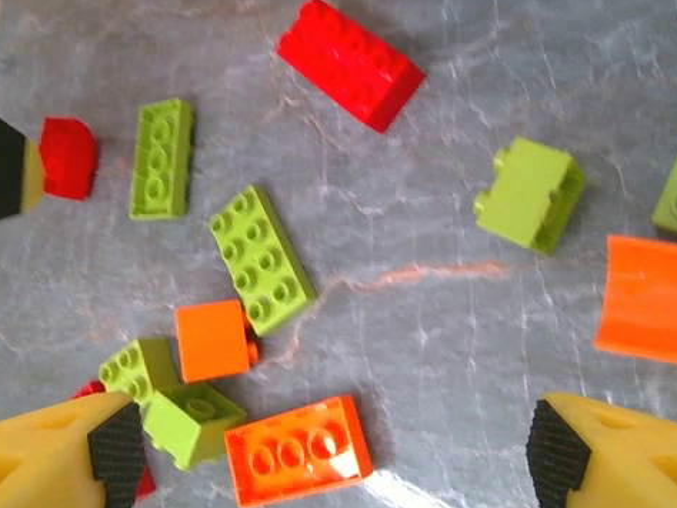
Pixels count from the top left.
1. After flipping this image so left swaps with right, is the small orange block near (214, 340) on the left or right?
A) right
B) left
A)
2. To tow the big red brick near (352, 62) over to the small orange block near (214, 340), which way should the robot drag it, left or right?
A) left
B) right
A)
